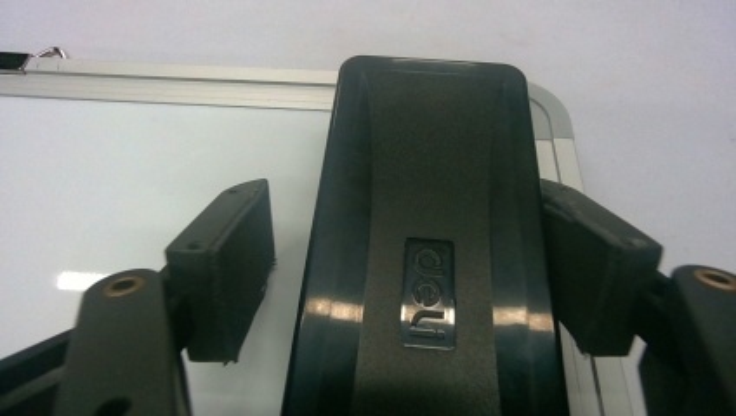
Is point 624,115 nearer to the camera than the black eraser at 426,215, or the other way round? The black eraser at 426,215.
